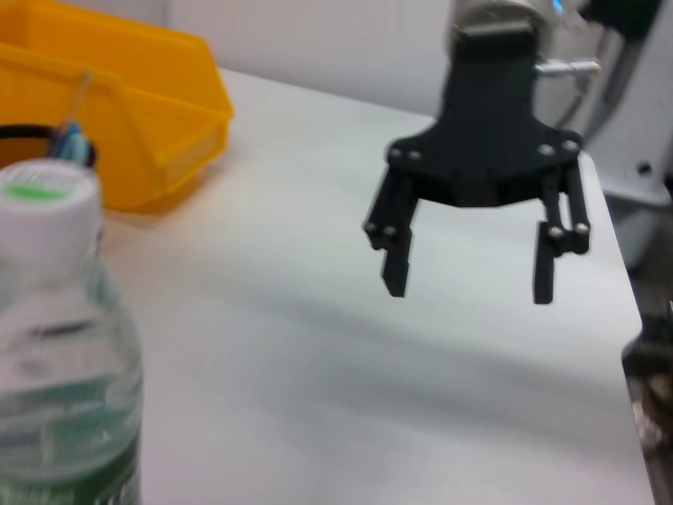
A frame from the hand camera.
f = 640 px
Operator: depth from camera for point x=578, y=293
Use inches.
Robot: 21.2
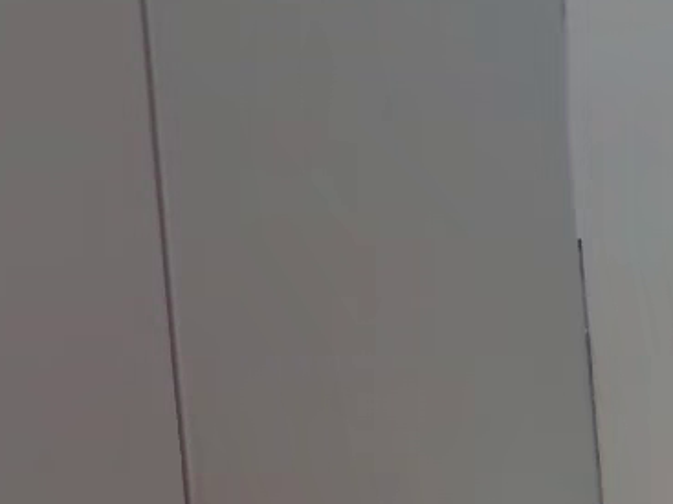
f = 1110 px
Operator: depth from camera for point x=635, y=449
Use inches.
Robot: 29.5
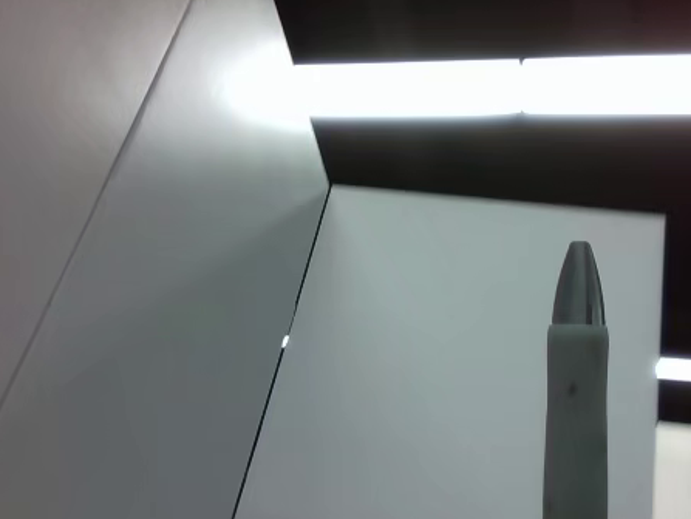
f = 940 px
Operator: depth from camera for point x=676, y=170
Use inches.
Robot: 143.1
